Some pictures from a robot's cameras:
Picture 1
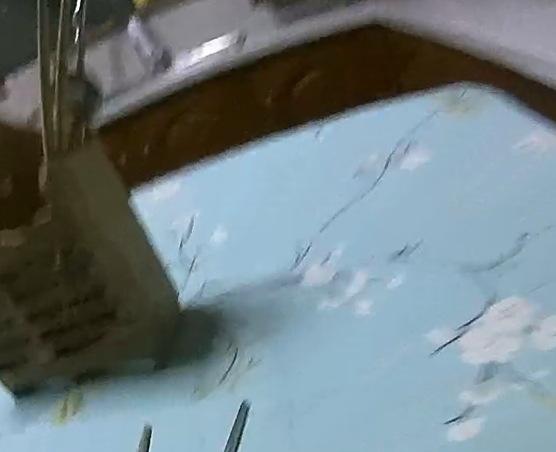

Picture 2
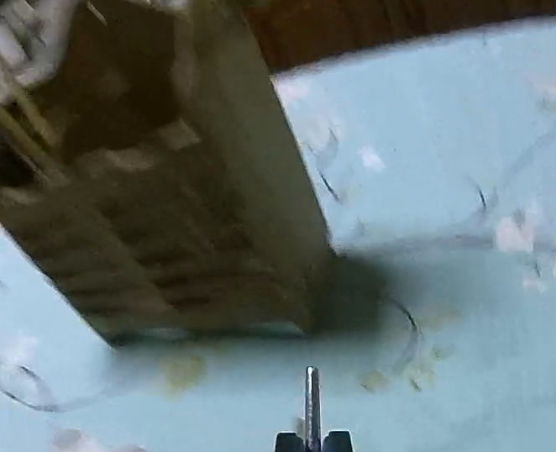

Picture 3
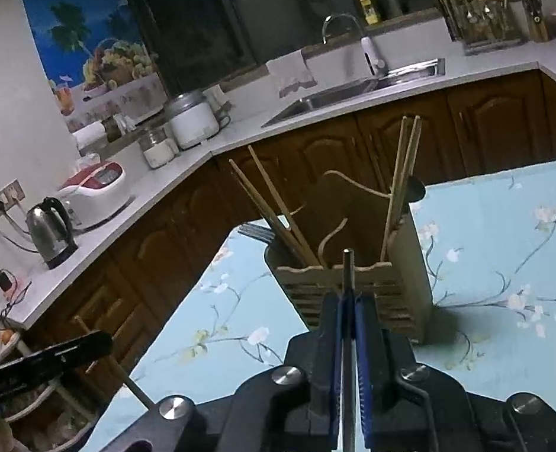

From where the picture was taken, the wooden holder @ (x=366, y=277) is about thirteen inches away.
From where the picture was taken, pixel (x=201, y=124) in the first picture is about fifty-one inches away.
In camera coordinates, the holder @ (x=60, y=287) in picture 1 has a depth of ten inches.
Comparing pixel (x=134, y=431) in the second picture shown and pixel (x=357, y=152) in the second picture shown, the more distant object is pixel (x=357, y=152) in the second picture shown.
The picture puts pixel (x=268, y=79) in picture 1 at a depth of forty-nine inches.
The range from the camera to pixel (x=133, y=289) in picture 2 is ten inches.
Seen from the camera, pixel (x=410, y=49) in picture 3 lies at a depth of sixty inches.
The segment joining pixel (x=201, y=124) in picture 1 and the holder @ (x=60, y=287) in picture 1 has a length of forty-two inches.
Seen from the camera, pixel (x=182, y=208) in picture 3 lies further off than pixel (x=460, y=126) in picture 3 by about fourteen inches.
